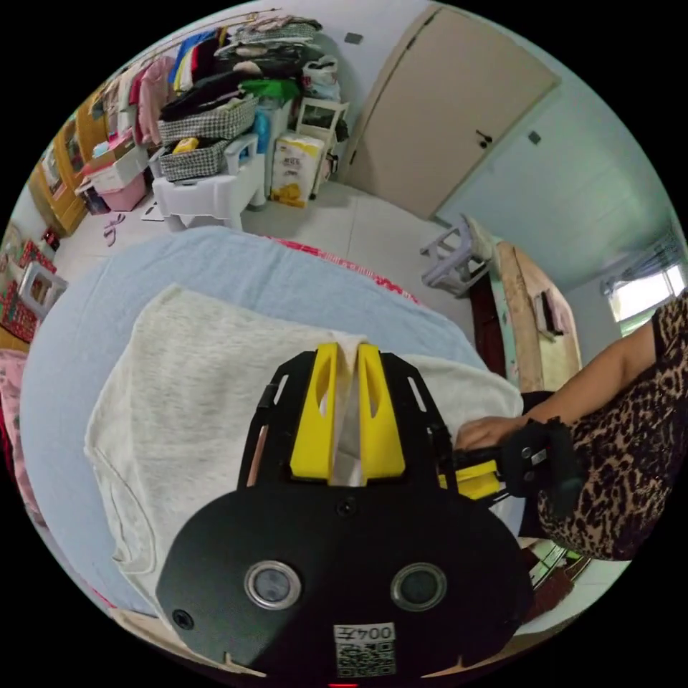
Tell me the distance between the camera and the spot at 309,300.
21.4 cm
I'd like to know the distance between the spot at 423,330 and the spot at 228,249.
27.1 cm
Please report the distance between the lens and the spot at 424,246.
160.9 cm
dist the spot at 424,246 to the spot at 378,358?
190.6 cm
